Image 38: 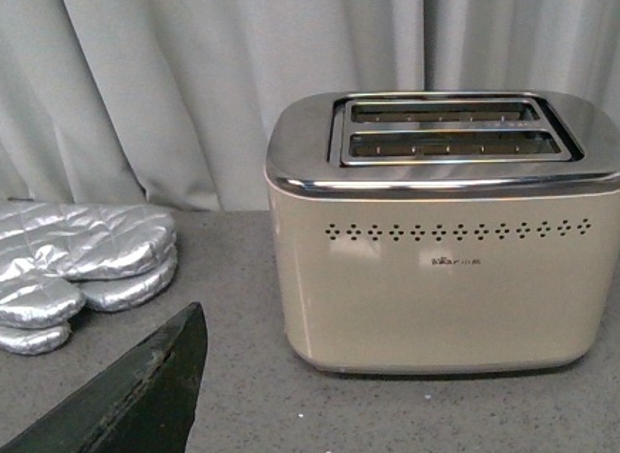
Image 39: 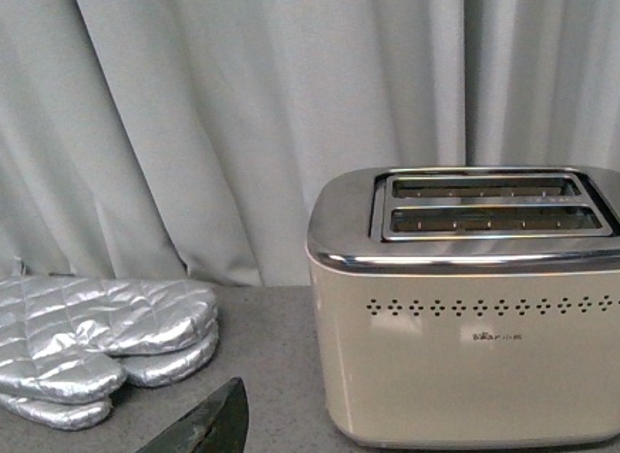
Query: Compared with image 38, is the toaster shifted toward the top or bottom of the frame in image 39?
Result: bottom
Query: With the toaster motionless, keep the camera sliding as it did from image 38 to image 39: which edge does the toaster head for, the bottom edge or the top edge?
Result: the bottom edge
